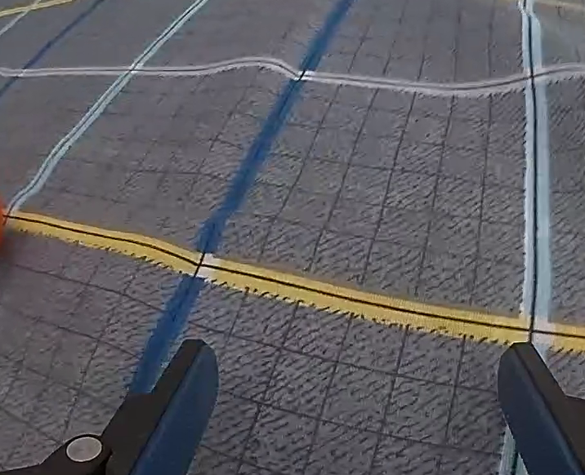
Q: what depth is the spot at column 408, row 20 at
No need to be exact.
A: roughly 24 centimeters
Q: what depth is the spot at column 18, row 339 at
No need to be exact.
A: roughly 16 centimeters
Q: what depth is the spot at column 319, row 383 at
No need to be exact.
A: roughly 13 centimeters
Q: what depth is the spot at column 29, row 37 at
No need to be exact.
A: roughly 33 centimeters
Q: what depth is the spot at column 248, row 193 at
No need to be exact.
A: roughly 18 centimeters
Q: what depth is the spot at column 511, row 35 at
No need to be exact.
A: roughly 21 centimeters
